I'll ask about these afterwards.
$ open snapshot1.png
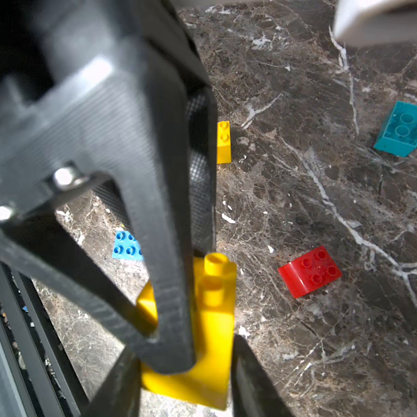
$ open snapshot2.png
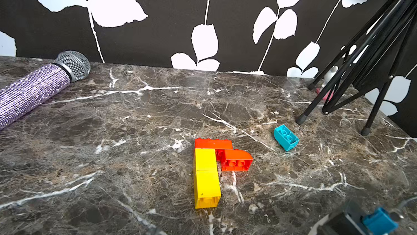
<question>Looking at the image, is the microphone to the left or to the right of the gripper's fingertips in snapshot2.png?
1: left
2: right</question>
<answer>1</answer>
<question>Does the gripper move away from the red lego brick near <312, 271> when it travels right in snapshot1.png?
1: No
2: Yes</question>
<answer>1</answer>
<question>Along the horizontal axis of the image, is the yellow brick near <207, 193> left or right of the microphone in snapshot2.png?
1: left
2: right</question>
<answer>2</answer>
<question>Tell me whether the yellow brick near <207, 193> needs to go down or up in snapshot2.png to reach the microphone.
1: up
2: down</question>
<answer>1</answer>
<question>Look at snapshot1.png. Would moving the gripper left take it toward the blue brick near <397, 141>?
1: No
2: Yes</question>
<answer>1</answer>
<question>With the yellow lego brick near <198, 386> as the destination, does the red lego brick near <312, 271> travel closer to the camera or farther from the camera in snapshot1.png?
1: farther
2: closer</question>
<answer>2</answer>
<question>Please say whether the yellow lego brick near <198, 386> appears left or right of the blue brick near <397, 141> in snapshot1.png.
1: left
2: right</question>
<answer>1</answer>
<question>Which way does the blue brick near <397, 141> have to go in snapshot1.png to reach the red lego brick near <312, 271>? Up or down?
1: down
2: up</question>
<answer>1</answer>
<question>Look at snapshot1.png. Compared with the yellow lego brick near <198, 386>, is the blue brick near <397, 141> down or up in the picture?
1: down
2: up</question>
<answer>2</answer>
